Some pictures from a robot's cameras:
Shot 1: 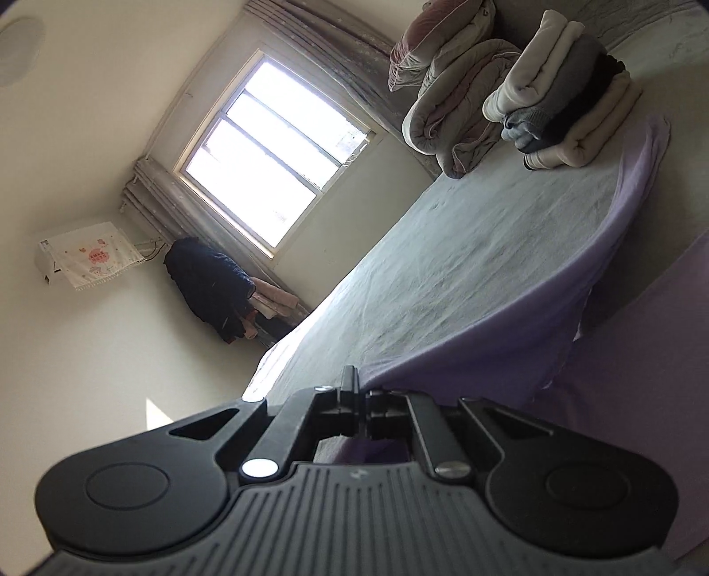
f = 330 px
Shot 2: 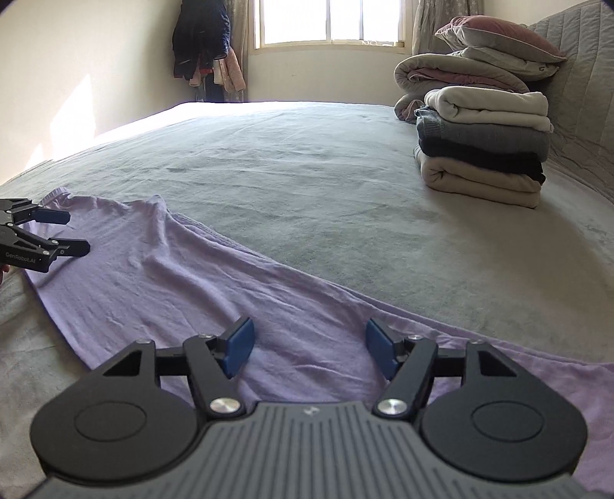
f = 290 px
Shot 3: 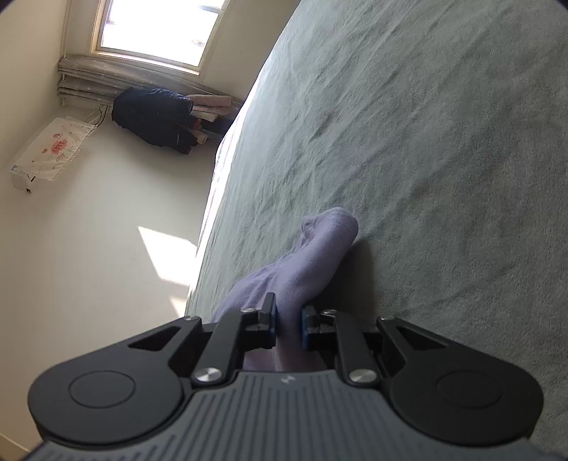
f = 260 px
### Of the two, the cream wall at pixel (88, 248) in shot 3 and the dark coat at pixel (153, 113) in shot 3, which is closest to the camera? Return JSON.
{"estimate": "cream wall"}

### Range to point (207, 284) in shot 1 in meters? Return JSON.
{"estimate_m": 2.48}

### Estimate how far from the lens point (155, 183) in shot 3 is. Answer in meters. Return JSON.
{"estimate_m": 2.16}

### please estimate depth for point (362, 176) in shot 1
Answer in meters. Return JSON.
{"estimate_m": 2.49}

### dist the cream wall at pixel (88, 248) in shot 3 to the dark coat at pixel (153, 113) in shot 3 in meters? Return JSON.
{"estimate_m": 1.36}

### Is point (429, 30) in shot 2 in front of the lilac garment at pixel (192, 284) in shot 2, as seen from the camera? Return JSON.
{"estimate": false}

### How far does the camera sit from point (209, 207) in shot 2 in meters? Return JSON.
{"estimate_m": 0.31}

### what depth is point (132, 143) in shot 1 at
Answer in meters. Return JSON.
{"estimate_m": 2.25}

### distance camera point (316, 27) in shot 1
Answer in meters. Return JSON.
{"estimate_m": 1.95}

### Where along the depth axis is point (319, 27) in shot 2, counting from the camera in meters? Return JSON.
{"estimate_m": 2.03}

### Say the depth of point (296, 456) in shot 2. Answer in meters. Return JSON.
{"estimate_m": 0.04}

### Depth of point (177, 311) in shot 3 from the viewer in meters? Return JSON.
{"estimate_m": 1.70}

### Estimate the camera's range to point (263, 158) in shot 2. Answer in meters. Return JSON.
{"estimate_m": 0.48}

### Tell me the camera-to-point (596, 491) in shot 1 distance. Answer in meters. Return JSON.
{"estimate_m": 0.04}

